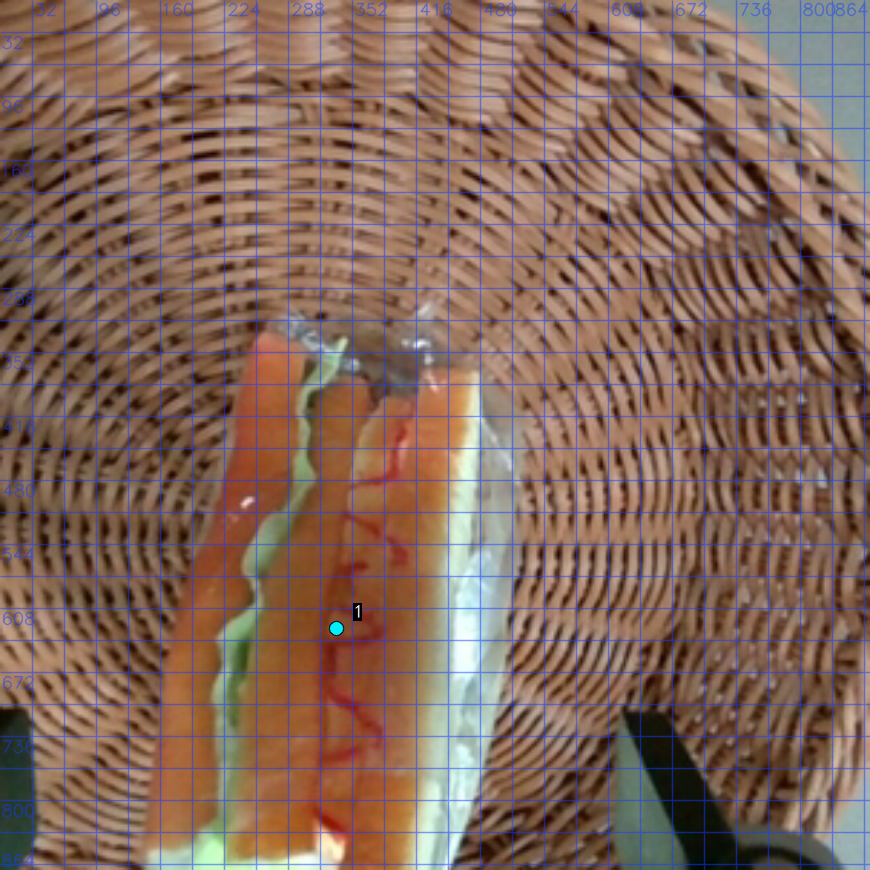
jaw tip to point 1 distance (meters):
0.017
